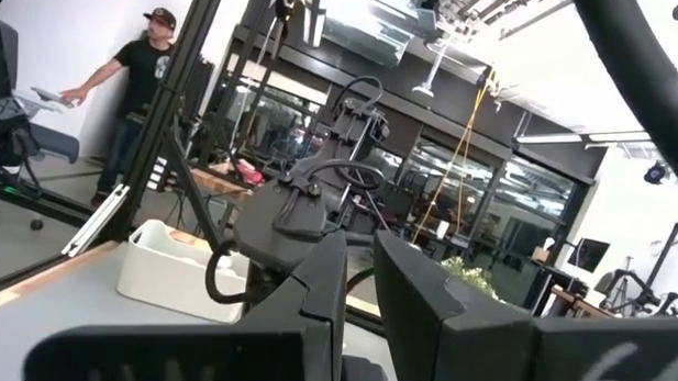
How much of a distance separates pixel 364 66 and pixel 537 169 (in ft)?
8.509

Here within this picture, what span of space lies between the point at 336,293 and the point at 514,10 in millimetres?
3612

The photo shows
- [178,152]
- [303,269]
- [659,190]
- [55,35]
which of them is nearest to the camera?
[303,269]

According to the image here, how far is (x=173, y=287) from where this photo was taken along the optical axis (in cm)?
50.7

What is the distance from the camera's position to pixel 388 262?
3.44 inches

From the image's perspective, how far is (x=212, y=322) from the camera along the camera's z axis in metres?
0.534

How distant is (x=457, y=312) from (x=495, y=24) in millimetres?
3791

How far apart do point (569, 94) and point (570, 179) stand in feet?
4.174

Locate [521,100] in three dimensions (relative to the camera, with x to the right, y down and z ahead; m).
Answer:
(2.207, -1.093, 4.350)

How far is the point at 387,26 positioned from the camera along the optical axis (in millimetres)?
3536

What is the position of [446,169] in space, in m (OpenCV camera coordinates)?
(1.344, -0.263, 4.509)

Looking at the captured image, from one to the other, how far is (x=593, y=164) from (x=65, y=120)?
5.999m

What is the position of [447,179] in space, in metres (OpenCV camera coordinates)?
(1.357, -0.140, 4.508)

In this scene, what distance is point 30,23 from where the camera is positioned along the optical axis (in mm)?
2970

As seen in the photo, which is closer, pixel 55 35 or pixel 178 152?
pixel 178 152

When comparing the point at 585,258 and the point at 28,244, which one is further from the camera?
the point at 585,258

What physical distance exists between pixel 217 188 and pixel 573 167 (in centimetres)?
473.6

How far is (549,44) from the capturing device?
10.718 feet

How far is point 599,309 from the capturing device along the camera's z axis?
9.610 feet

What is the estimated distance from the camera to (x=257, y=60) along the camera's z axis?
3.341m

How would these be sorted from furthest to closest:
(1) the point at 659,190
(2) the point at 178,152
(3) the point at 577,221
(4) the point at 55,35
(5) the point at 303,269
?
(3) the point at 577,221, (1) the point at 659,190, (4) the point at 55,35, (2) the point at 178,152, (5) the point at 303,269

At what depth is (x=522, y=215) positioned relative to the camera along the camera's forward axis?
4.669 metres

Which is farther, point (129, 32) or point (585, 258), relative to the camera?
point (585, 258)
